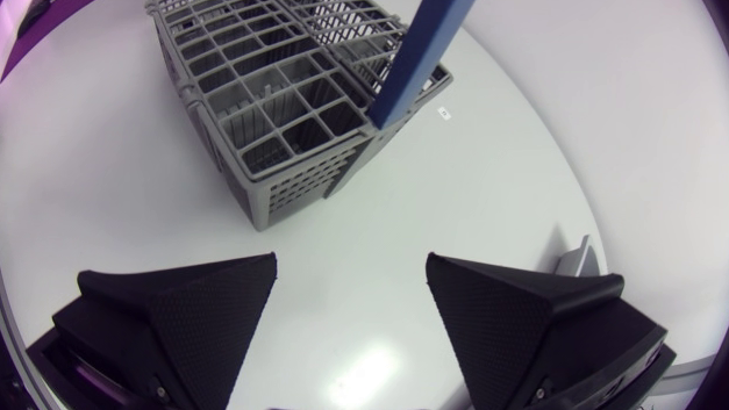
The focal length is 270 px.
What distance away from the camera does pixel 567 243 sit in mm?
355

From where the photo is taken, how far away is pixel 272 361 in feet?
0.567

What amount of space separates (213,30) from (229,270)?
135 millimetres

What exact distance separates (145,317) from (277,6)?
173 mm

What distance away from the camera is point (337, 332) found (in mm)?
198

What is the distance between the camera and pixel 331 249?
8.55 inches

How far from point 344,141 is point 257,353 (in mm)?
173

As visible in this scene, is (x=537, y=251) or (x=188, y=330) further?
(x=537, y=251)

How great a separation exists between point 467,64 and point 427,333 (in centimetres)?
41.1

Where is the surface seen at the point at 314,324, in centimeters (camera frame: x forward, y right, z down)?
(19.4, -3.9, 9.6)

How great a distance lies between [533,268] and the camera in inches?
11.86

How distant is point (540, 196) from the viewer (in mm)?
350

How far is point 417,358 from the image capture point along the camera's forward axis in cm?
21.4

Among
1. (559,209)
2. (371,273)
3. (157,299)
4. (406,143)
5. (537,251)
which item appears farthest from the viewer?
(559,209)

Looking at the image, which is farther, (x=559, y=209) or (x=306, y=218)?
(x=559, y=209)

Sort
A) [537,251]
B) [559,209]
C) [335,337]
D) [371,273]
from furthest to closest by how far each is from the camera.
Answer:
[559,209] → [537,251] → [371,273] → [335,337]

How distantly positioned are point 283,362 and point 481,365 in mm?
168

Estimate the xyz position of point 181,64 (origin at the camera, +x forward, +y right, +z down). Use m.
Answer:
(0.093, -0.089, -0.068)

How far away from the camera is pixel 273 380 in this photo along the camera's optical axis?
6.62 inches

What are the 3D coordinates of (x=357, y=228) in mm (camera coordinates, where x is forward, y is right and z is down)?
(230, -6, 20)

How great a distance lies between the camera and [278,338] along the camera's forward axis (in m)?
0.181

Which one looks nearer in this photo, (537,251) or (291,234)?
(291,234)
